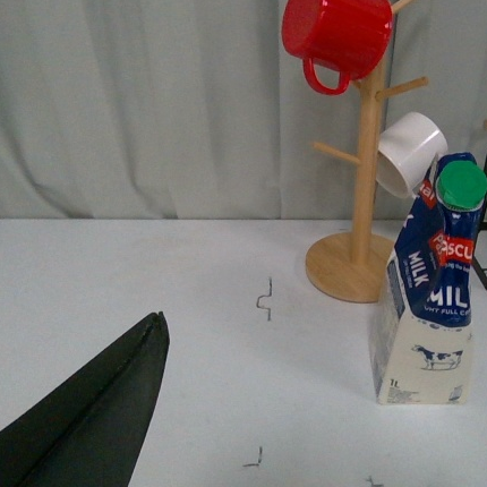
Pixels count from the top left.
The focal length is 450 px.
How much approach distance remains between the fingertips and the milk carton at (429, 306)? 15.5 centimetres
What lateral correction lines the TCP up with the milk carton at (429, 306)? 7.5 centimetres right
From fingertips to the wooden mug tree at (362, 170), what's the distance? 36.9 centimetres
